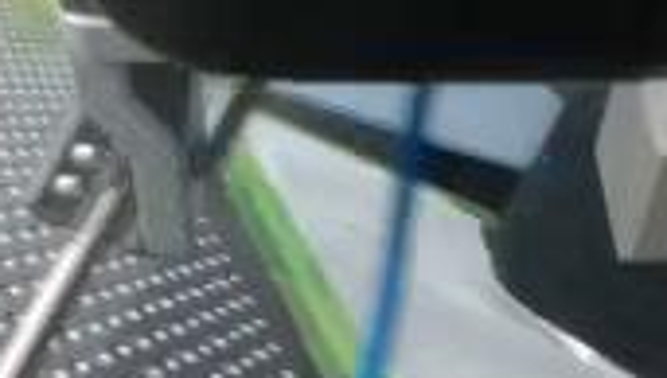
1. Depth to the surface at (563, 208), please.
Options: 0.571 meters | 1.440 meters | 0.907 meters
0.907 meters
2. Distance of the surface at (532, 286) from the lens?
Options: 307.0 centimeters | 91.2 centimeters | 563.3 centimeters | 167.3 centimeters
91.2 centimeters
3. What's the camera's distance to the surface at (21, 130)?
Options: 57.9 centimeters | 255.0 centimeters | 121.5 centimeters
57.9 centimeters
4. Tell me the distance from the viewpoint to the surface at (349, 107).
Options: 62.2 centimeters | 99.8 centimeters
99.8 centimeters
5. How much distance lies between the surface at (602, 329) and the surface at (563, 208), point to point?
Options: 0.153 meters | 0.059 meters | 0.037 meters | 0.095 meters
0.095 meters
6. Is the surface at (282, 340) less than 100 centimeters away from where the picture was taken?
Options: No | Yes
Yes
